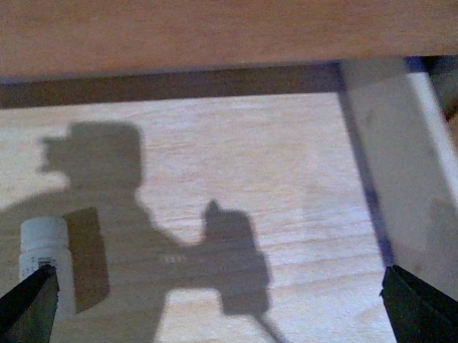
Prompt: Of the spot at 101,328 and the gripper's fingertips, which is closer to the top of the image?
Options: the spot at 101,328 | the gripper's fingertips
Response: the gripper's fingertips

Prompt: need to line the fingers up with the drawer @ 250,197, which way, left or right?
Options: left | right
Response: right

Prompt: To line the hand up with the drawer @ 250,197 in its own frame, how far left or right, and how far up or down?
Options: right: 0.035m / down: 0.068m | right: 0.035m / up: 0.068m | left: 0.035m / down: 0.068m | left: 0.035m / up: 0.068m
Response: right: 0.035m / down: 0.068m

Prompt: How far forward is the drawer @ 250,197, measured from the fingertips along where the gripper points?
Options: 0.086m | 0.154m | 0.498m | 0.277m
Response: 0.154m

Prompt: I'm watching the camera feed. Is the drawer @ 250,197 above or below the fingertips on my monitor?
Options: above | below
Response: above

